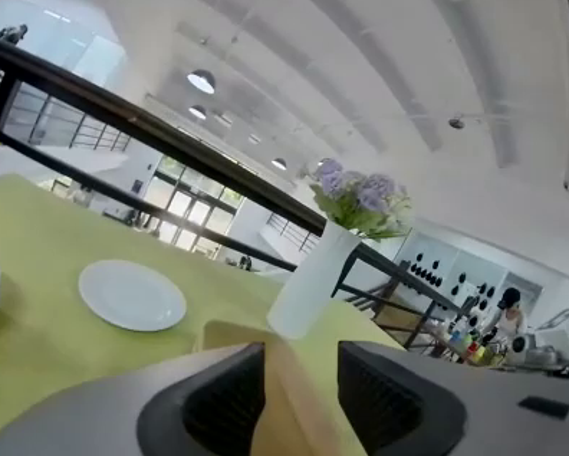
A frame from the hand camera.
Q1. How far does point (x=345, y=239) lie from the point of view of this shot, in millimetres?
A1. 386 mm.

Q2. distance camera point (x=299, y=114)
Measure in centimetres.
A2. 466.5 cm.

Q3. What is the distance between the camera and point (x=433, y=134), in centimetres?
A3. 347.4 cm.

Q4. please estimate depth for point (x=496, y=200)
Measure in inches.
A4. 113.9 in.

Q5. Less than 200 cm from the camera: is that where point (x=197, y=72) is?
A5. No.

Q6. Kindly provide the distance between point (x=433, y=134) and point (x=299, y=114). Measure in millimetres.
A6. 2890 mm.

